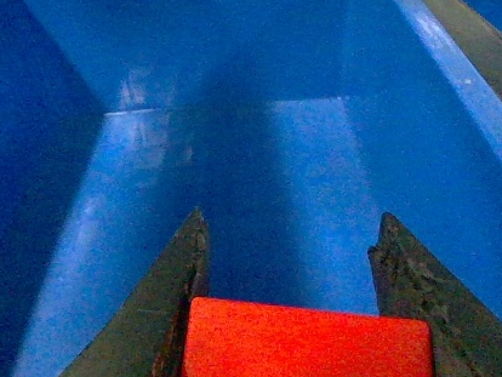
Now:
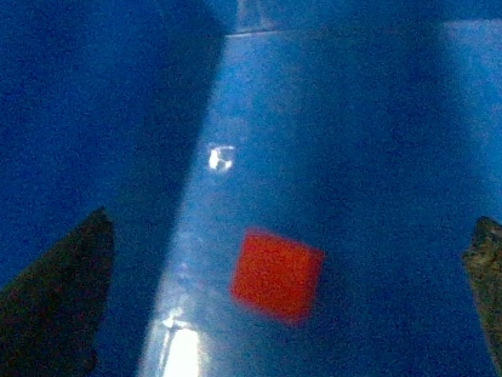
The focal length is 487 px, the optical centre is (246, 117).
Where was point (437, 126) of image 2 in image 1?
[261, 171]
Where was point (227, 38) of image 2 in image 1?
[106, 115]
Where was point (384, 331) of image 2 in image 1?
hidden
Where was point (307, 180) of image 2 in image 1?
[165, 213]
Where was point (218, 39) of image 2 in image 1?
[99, 116]
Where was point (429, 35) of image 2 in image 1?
[260, 112]
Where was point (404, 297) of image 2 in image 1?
[232, 283]
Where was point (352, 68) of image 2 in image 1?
[203, 135]
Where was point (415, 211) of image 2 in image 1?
[243, 227]
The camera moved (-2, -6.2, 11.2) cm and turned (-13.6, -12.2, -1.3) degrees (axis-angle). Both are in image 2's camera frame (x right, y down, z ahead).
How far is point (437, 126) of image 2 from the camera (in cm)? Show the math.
Same point in image 1: (261, 171)
Lens distortion: small
With the camera's turn undone = (261, 171) rotated by (13.6, 12.2, 1.3) degrees = (368, 56)
Disparity in y = 56 − 126 = -70 px
Pixels from centre = 56 − 117 = -61 px
Depth = (focal length × move down − pixels from centre × move ahead) ÷ disparity = (487 × (-6.2) − (-61) × 11.2) ÷ (-70) = (-3019.4 − (-683.2)) ÷ (-70) = -2336.2 ÷ (-70) = 33.4 cm
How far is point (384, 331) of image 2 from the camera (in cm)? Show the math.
Same point in image 1: hidden, so can't triangulate
Depth ≈ 25.7 cm
